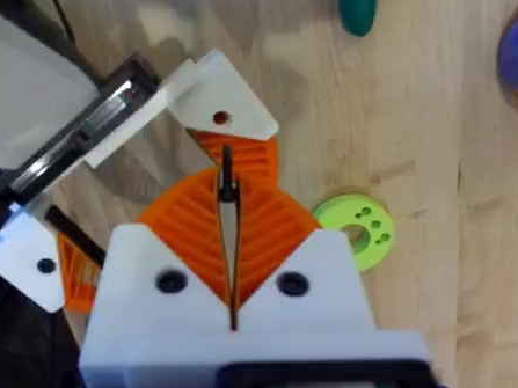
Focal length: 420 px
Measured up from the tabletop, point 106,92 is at 19 centimetres.
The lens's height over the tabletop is 39 centimetres.
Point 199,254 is 29 centimetres above the tabletop.
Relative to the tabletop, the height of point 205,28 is 0 centimetres.
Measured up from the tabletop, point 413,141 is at 0 centimetres.
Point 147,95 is 19 centimetres above the tabletop.
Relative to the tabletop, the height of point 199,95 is 18 centimetres.
